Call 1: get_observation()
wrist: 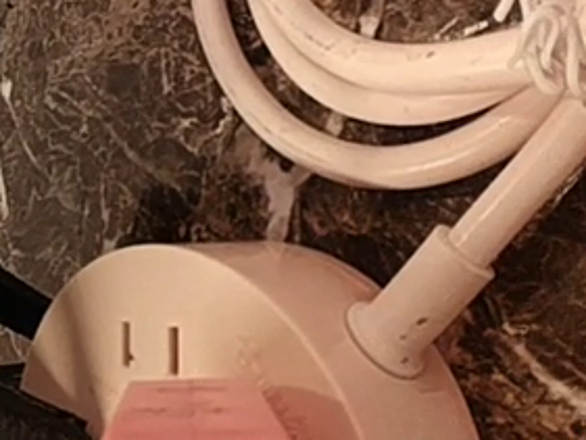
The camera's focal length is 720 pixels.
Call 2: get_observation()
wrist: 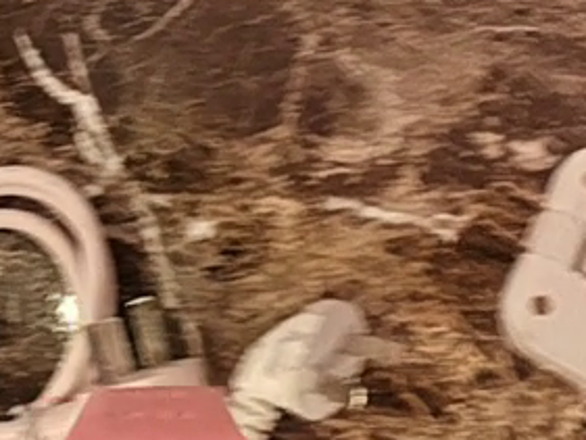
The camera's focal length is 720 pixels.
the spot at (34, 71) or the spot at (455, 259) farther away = The spot at (34, 71)
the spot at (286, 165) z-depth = 23.0 cm
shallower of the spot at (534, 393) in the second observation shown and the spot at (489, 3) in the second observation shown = The spot at (534, 393) in the second observation shown
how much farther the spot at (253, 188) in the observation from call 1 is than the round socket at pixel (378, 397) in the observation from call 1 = 4.6 cm
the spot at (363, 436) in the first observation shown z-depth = 8.8 cm
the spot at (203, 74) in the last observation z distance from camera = 24.4 cm
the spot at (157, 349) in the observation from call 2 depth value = 20.8 cm
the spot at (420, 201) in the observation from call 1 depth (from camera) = 11.5 cm
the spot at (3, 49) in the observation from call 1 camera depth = 21.5 cm
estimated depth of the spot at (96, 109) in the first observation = 17.7 cm
